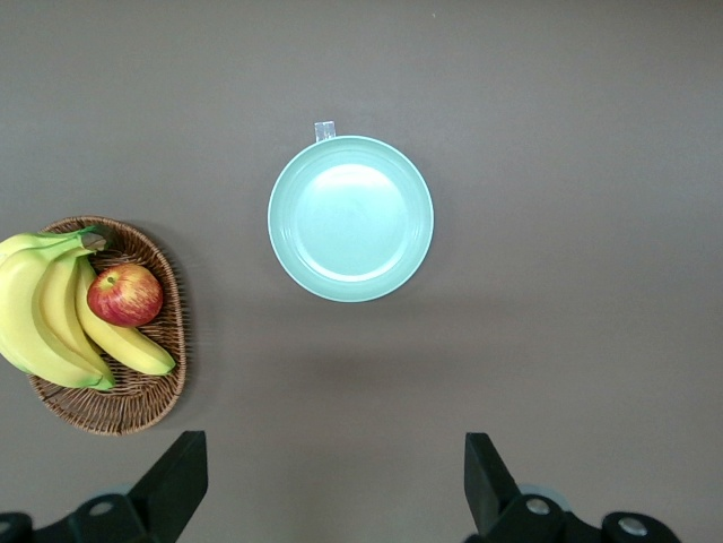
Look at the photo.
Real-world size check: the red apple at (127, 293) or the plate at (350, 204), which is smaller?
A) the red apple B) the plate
A
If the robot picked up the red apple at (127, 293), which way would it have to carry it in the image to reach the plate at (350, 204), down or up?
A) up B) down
A
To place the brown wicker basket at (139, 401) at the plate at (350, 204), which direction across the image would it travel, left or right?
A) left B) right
B
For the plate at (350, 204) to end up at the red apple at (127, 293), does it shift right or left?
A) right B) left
B
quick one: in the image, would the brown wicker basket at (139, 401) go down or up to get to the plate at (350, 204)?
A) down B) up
B
